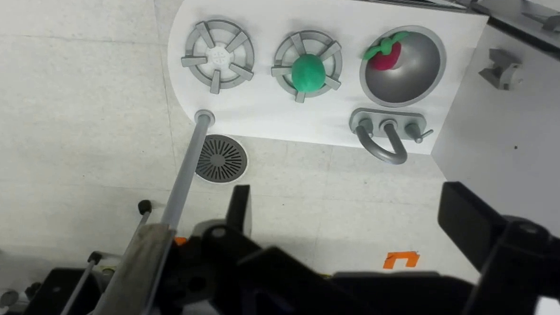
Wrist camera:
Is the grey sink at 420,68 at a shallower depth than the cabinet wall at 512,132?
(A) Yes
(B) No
B
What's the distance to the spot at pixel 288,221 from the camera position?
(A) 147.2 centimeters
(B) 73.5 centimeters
A
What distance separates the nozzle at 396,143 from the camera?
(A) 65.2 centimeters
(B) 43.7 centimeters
A
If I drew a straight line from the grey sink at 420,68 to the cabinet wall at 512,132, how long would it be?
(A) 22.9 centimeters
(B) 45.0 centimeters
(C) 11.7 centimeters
A
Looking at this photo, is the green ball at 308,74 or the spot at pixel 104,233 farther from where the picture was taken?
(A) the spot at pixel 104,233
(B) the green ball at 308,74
A
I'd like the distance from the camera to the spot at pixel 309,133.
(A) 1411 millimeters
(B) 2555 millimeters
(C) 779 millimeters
C
